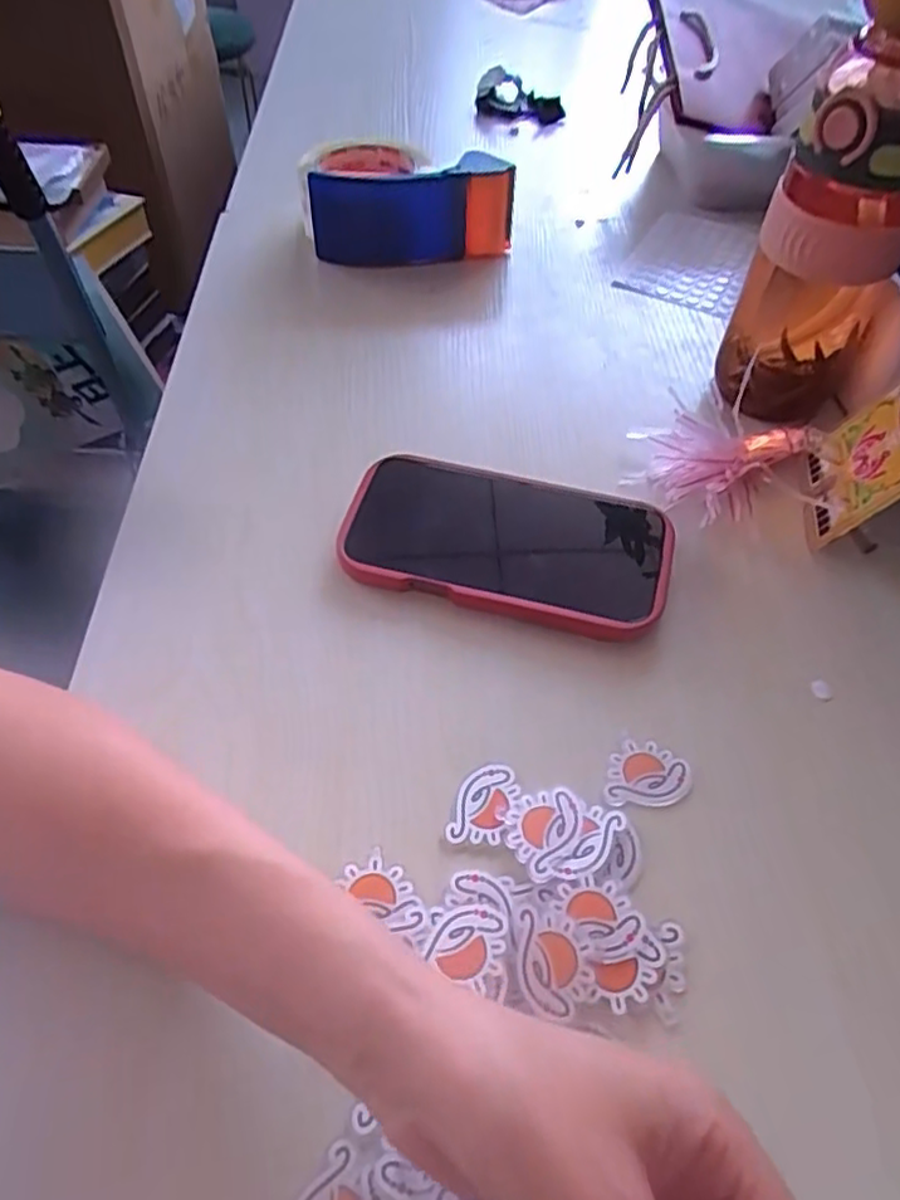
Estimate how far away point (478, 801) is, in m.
0.314
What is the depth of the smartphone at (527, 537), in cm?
39.2
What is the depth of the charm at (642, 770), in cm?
32.8
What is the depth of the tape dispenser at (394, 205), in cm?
56.3
